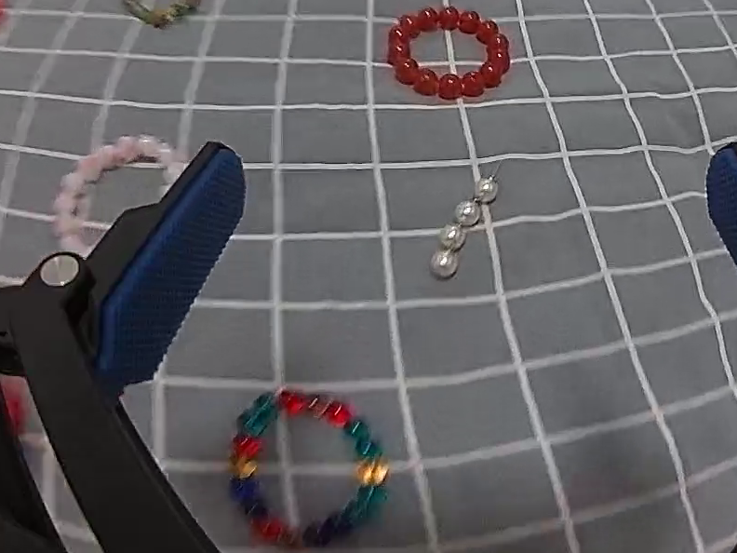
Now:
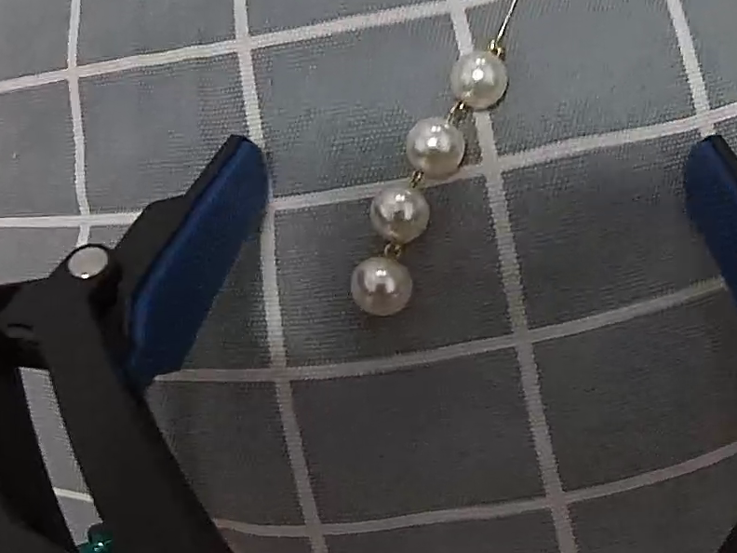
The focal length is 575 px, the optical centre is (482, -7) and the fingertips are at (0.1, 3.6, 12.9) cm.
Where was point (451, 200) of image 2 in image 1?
[472, 235]
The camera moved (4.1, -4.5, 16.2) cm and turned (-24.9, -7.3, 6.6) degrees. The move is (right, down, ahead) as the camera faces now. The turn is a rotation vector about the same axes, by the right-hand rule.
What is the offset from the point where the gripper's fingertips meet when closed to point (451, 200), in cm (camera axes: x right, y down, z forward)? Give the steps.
Same point in image 1: (472, 235)
Lens distortion: too large to triangulate
Depth by eye ≈ 10.8 cm
Right of the camera ≈ -0.6 cm
Down from the camera ≈ 4.1 cm
From the fingertips = (right, down, depth) - fingertips = (-0.6, 4.1, 10.8) - (0.1, 3.6, 12.9) = (-0.7, 0.5, -2.1) cm
Between the fingers? yes
